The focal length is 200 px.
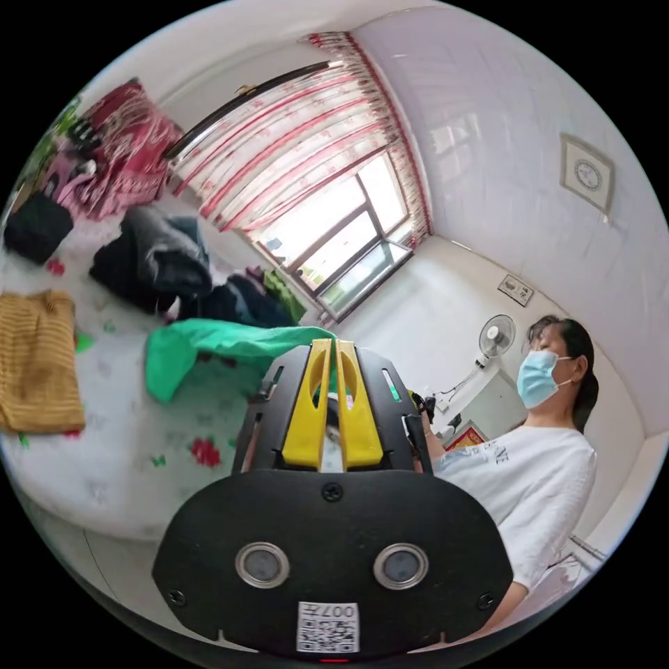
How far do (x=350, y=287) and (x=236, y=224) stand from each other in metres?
2.006

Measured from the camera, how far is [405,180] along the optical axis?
219.0 centimetres

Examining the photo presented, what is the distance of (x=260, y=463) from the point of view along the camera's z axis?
5.7cm

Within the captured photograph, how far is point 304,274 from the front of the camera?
2899mm

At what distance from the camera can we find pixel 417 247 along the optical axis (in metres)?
3.230

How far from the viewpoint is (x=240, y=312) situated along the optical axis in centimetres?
75.9

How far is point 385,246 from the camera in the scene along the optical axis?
311.8cm

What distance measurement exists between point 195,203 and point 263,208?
0.732 meters

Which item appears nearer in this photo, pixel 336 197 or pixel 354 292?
pixel 336 197

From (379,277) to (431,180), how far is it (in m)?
1.803

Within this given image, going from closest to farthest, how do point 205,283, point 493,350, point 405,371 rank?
point 205,283 → point 493,350 → point 405,371

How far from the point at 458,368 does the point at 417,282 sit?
1521mm

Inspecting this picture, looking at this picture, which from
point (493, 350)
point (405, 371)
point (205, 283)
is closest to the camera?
point (205, 283)

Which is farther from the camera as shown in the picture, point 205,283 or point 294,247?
point 294,247

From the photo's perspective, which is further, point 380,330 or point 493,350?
point 380,330

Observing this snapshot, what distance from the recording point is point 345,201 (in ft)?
7.796

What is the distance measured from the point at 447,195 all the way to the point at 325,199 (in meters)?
1.834

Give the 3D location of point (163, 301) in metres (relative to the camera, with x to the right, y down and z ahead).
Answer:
(-0.695, -0.160, 0.595)

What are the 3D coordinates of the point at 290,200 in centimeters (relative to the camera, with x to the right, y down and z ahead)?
(-50.9, -154.8, 180.3)

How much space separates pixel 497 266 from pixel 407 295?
1.718 metres

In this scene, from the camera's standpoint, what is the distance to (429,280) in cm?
294.2

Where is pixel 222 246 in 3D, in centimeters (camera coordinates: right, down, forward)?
(-120.1, -100.0, 172.7)

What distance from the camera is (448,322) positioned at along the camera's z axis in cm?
262.5
